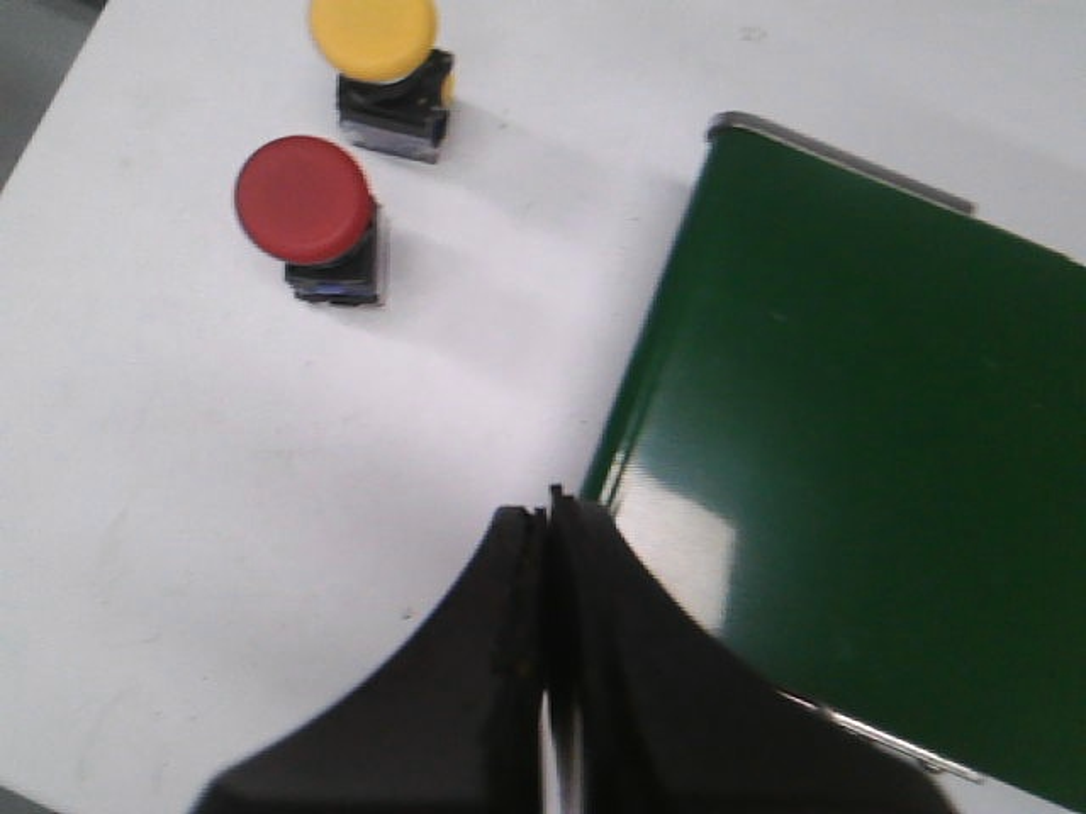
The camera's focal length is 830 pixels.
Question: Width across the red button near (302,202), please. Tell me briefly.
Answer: 37 millimetres or so.

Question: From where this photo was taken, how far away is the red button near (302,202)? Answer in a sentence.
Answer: The camera is 238 millimetres from the red button near (302,202).

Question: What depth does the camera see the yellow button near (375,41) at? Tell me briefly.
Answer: Estimated at 247 millimetres.

